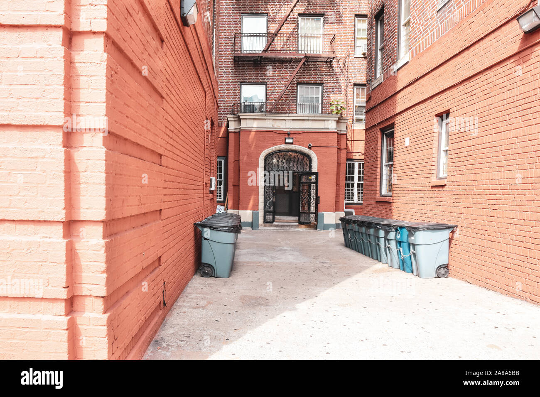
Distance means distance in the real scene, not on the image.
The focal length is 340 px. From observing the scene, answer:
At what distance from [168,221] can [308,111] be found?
1490 centimetres

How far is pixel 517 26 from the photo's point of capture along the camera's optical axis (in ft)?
17.9

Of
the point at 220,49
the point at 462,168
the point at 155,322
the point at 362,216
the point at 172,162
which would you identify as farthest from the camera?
the point at 220,49

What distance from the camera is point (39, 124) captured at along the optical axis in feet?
7.54

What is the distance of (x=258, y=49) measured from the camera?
17.8m

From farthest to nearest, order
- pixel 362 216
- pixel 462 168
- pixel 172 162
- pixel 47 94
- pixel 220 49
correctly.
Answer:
pixel 220 49 > pixel 362 216 > pixel 462 168 > pixel 172 162 > pixel 47 94

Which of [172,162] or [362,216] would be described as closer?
[172,162]

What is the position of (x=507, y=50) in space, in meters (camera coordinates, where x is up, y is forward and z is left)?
(2.49, 5.65, -4.00)

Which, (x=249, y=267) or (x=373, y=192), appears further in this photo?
(x=373, y=192)

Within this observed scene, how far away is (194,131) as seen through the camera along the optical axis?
659 cm

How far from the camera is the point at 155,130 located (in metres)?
3.66

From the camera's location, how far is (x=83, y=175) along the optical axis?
7.75ft

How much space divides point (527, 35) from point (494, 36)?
2.64 ft

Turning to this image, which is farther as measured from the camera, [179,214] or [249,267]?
[249,267]

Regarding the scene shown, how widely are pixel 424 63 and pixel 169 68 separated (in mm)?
6568

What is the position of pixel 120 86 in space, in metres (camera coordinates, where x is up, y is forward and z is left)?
(0.89, 2.67, 1.19)

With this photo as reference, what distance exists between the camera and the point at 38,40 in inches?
90.7

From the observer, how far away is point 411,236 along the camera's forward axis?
704cm

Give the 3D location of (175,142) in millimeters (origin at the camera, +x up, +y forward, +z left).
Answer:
(804, 4801, 1349)

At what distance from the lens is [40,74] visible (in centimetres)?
230

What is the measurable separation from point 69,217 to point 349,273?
602cm

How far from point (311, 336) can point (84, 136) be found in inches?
121
